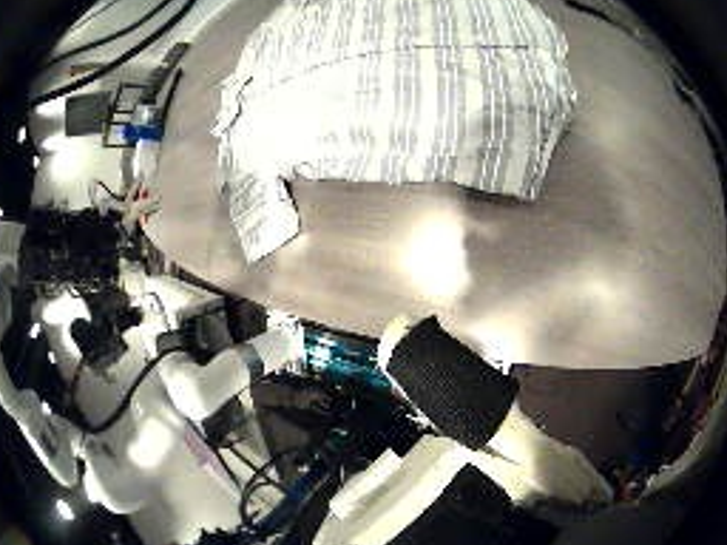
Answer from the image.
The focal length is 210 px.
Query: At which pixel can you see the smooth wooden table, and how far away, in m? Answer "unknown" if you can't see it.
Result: (523,268), 0.225 meters
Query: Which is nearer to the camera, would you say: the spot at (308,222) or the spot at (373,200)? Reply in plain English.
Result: Between the spot at (308,222) and the spot at (373,200), the lens is nearest to the spot at (373,200).
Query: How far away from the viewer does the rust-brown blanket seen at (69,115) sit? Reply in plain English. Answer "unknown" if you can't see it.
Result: unknown
